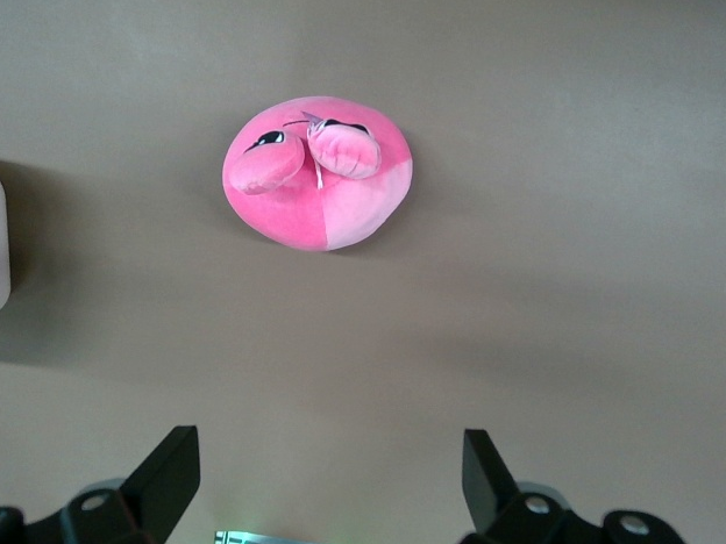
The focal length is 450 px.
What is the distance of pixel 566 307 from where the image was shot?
563 mm

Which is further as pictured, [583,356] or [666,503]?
[666,503]

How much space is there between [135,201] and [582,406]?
62.7 cm

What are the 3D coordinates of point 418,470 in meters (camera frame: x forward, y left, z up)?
(0.629, -0.078, -0.280)

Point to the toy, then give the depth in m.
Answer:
[318, 172], 0.364 m

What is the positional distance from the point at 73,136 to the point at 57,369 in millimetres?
302

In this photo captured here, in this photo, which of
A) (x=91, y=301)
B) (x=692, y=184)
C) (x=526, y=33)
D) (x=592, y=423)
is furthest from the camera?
(x=592, y=423)

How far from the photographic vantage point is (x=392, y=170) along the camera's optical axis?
419 mm

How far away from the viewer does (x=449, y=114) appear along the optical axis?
19.75 inches

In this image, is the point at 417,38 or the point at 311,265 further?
the point at 311,265

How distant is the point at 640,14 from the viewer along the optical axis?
47.4 centimetres

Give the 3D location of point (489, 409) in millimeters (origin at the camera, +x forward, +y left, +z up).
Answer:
(603, -170, -186)

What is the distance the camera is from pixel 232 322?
1.871 ft

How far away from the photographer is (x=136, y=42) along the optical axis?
483 millimetres

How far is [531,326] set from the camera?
0.570m

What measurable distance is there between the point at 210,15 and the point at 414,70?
0.225 m

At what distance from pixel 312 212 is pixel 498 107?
26.1cm

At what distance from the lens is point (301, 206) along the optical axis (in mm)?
385
